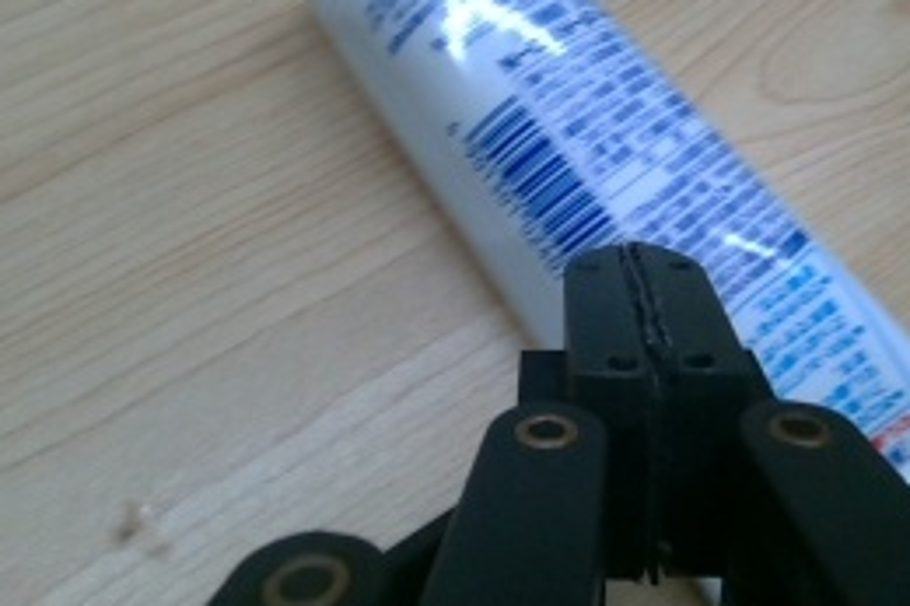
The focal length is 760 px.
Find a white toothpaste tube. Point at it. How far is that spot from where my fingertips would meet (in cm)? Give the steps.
Where the fingertips would meet: pixel (611, 317), depth ≈ 11.4 cm
White toothpaste tube: pixel (568, 152), depth ≈ 11.7 cm
Forward = object depth − fingertip depth = 11.7 − 11.4 = 0.3 cm
Right of the fingertips ≈ -0.6 cm
Down from the fingertips ≈ -2.5 cm
Total distance = √(forward² + right² + down²) = √(0.3² + (-0.6)² + (-2.5)²) = 2.6 cm
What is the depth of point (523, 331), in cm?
13.8
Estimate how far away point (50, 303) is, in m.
0.133
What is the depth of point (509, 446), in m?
0.070
